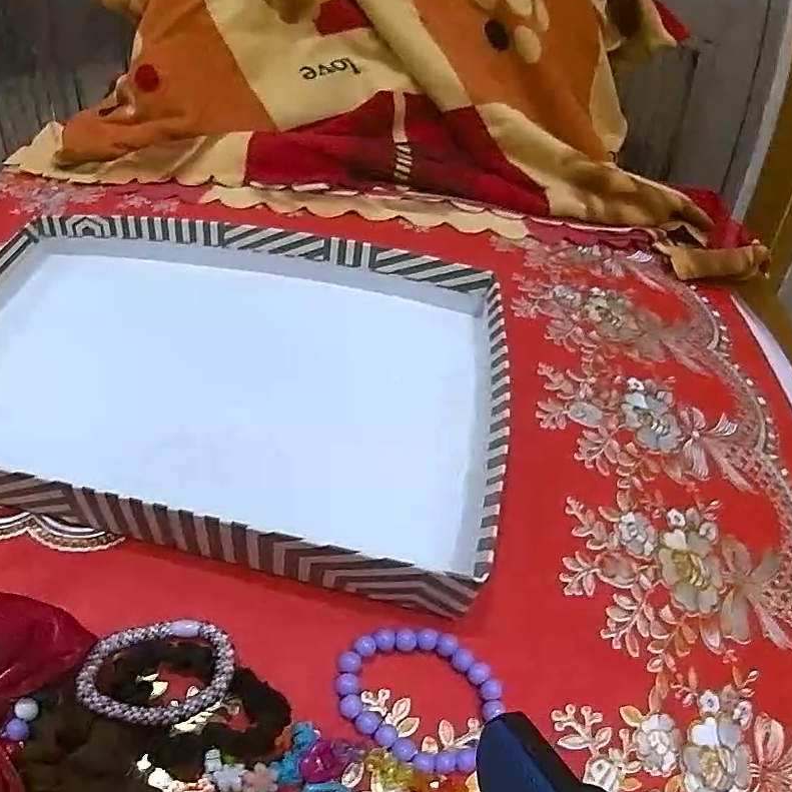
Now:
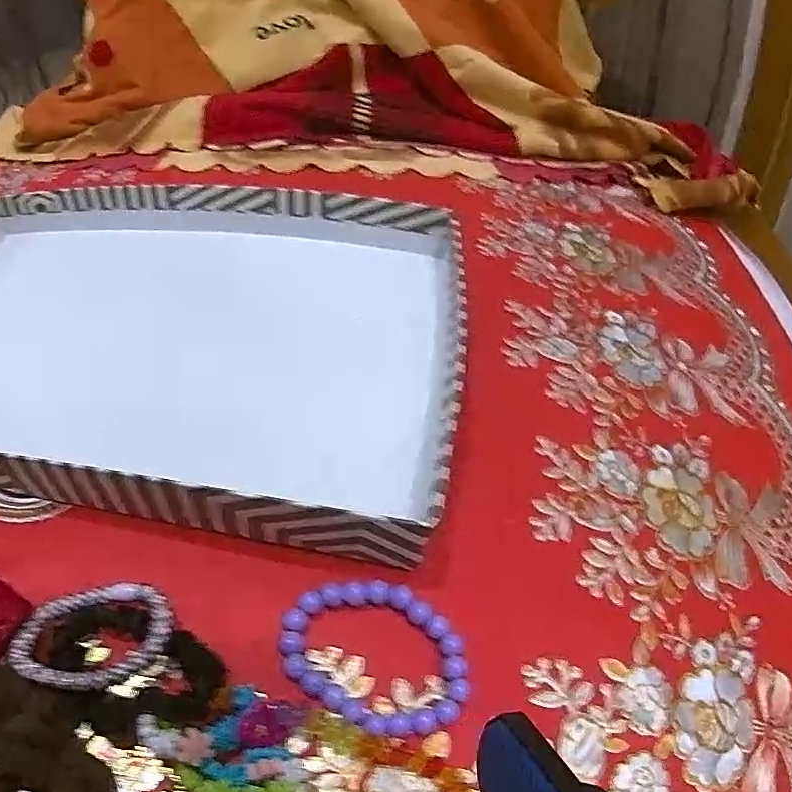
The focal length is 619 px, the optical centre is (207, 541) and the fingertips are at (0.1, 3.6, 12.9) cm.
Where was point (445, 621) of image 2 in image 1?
[485, 668]
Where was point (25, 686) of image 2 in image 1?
[90, 718]
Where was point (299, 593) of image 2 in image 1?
[355, 637]
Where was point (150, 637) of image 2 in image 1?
[215, 674]
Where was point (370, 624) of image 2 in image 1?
[419, 669]
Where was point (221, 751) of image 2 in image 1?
[284, 786]
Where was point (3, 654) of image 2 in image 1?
[69, 686]
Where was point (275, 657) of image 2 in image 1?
[332, 698]
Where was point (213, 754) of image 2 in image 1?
[277, 789]
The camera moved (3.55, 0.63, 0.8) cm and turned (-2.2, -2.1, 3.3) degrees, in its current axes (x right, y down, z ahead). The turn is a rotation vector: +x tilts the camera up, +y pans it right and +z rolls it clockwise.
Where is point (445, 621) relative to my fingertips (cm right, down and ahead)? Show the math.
In image 1: (485, 668)
Lens distortion: too large to triangulate
Estimated depth: about 22.4 cm
Right of the camera: about 9.1 cm
Down from the camera: about 3.1 cm
Offset = (right, down, depth) - fingertips = (9.1, 3.1, 22.4) - (0.1, 3.6, 12.9) = (9.0, -0.5, 9.5) cm
Between the fingers? no
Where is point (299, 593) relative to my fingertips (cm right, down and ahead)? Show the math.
In image 1: (355, 637)
Lens distortion: small
With the camera's turn undone = (355, 637) rotated by (2.2, 2.1, -3.3) degrees = (383, 604)
Shift in x = 383 - 299 = 84 px
Pixels from centre = 383 - 207 = 176 px
Depth = (focal length * move right - pixels from centre * move ahead) / shift = (619 * 3.55 - 176 * 0.8) / 84 = (2197.45 - 140.8) / 84 = 2056.65 / 84 = 24.5 cm
Right of the camera = (x - centre x) * depth / focal length = (299 - 207) * 24.5 / 619 = 3.6 cm
Down from the camera = (y - centre y) * depth / focal length = (593 - 541) * 24.5 / 619 = 2.1 cm
Offset = (right, down, depth) - fingertips = (3.6, 2.1, 24.5) - (0.1, 3.6, 12.9) = (3.5, -1.5, 11.6) cm
Between the fingers? no
